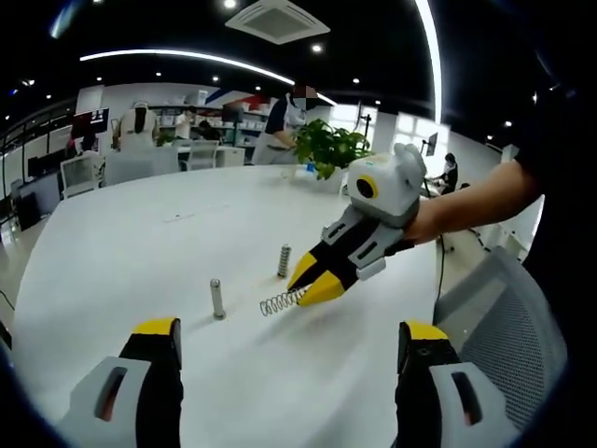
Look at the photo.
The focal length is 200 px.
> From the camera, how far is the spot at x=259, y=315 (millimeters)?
Approximately 233 millimeters.
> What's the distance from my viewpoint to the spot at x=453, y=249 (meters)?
The depth is 2.644 meters.
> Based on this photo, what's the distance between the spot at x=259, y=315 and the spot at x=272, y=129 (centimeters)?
That's roughly 141.9 centimeters.
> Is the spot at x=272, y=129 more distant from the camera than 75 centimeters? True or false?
True.
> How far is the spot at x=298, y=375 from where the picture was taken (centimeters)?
The camera is 16.3 centimeters from the spot at x=298, y=375.
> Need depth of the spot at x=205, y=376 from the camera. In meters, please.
I'd say 0.141 meters.
